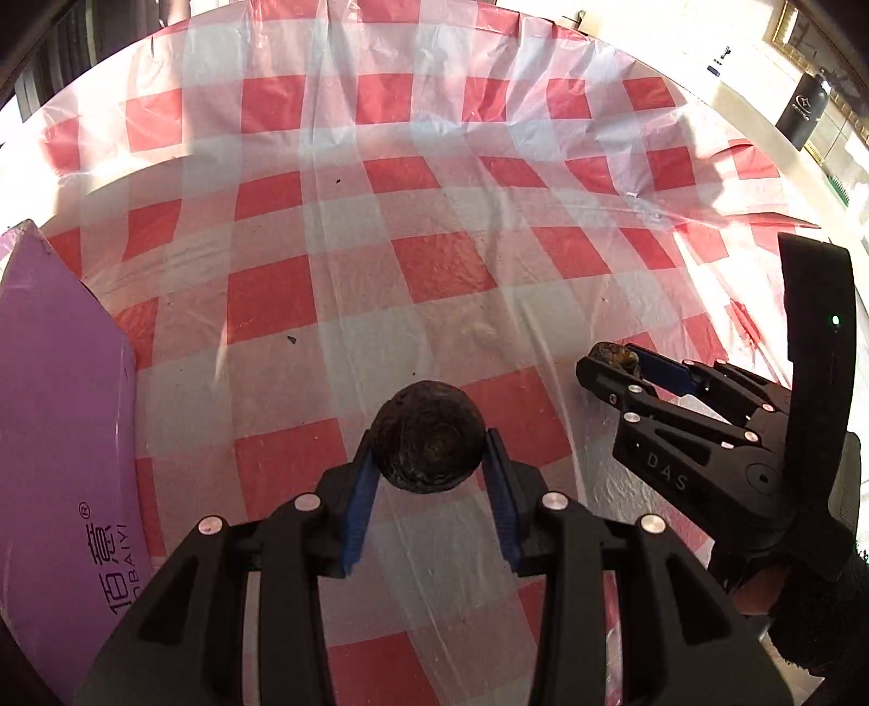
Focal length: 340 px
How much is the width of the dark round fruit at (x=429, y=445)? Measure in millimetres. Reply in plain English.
Width-wise, the dark round fruit at (x=429, y=445) comes in at 39 millimetres.

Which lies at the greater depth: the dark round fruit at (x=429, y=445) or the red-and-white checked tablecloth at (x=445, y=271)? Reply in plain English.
Between the red-and-white checked tablecloth at (x=445, y=271) and the dark round fruit at (x=429, y=445), the one that lies farther from the camera is the red-and-white checked tablecloth.

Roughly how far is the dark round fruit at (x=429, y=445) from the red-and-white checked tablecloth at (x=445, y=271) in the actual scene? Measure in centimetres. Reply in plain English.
As the crow flies, the dark round fruit at (x=429, y=445) to the red-and-white checked tablecloth at (x=445, y=271) is 13.8 centimetres.

